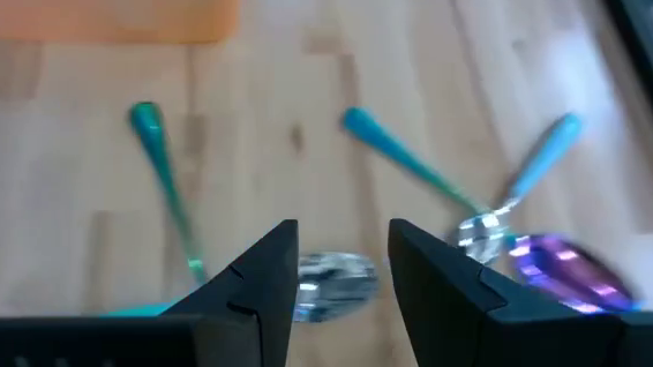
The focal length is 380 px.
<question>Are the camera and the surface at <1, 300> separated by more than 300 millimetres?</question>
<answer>No</answer>
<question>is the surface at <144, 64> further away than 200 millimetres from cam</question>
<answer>Yes</answer>
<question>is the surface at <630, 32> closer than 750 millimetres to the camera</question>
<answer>Yes</answer>
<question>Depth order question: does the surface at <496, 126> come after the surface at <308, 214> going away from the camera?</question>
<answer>Yes</answer>
